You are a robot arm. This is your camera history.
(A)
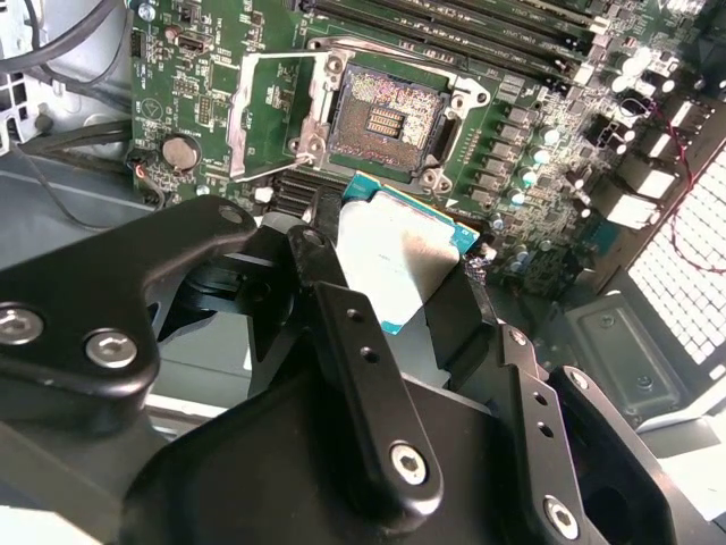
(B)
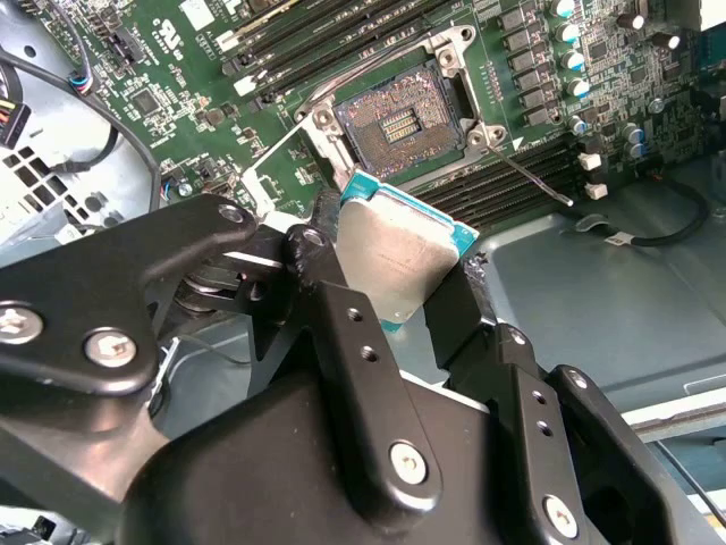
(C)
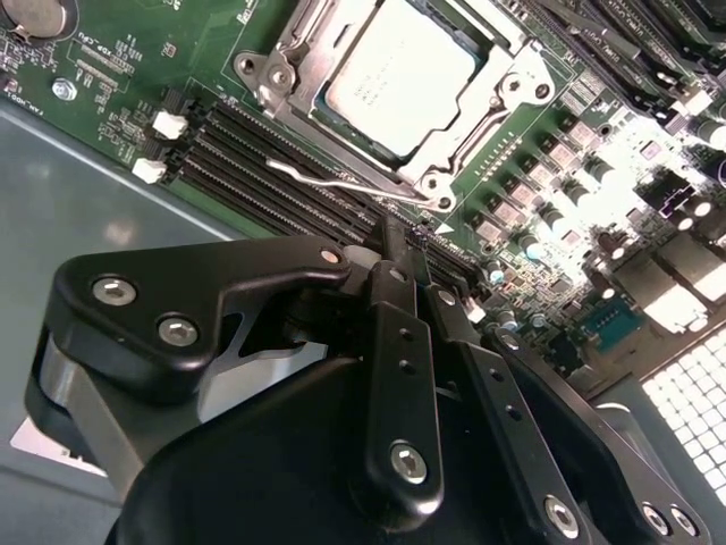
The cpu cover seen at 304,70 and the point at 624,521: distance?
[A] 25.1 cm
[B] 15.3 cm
B
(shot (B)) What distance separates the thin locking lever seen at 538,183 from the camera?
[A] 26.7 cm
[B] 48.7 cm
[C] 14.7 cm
A
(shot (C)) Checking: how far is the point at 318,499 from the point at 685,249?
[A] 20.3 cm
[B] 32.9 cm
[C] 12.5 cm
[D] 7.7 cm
A
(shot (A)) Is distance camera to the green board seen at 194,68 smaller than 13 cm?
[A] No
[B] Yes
A
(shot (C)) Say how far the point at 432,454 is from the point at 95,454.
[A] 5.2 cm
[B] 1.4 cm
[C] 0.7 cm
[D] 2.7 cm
A
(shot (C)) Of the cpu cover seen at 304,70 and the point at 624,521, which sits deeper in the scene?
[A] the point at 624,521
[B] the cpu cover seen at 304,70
B
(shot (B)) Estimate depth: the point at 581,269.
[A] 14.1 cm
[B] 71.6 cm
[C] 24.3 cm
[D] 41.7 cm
C
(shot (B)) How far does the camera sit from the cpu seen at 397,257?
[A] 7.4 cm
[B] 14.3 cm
B
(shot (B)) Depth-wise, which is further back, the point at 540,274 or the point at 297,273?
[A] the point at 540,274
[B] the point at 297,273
A
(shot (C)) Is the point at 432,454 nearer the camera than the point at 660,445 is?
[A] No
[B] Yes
B
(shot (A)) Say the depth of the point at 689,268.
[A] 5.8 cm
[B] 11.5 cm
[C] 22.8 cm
C
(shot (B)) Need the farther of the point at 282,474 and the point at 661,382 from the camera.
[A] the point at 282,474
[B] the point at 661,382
B
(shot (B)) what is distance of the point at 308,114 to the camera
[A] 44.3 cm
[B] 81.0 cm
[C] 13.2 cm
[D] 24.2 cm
D
